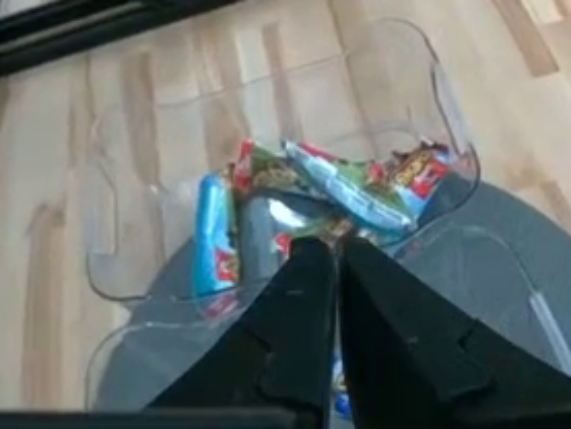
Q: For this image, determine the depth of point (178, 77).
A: About 25.5 inches.
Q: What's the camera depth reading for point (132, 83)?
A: About 25.9 inches.
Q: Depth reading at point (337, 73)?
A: About 23.7 inches.
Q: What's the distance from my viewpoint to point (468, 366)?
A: About 2.6 inches.
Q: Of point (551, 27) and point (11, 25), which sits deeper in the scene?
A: Point (11, 25).
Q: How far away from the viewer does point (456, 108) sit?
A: About 21.6 inches.
